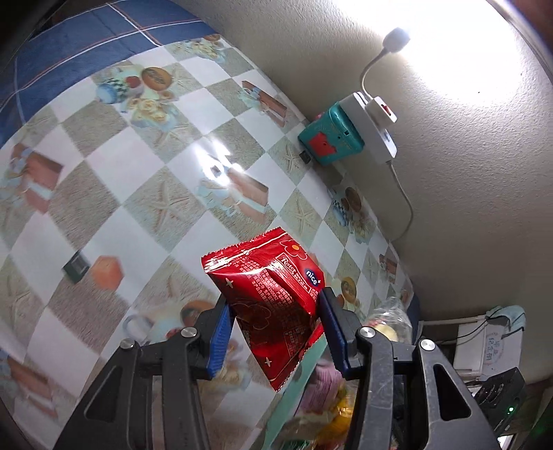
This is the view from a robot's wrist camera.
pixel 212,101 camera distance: 234 mm
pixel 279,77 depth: 309 mm
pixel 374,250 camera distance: 419 mm
